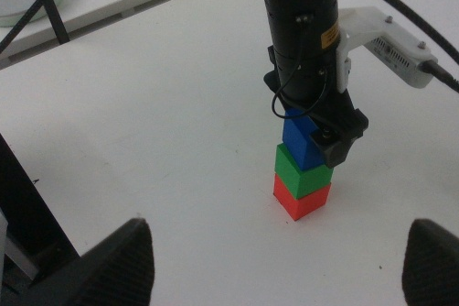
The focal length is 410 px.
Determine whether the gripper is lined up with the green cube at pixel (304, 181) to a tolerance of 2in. no
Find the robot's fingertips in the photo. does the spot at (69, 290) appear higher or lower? lower
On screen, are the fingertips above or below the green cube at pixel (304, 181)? below
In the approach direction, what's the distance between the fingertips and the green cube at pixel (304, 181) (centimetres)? about 32.4cm
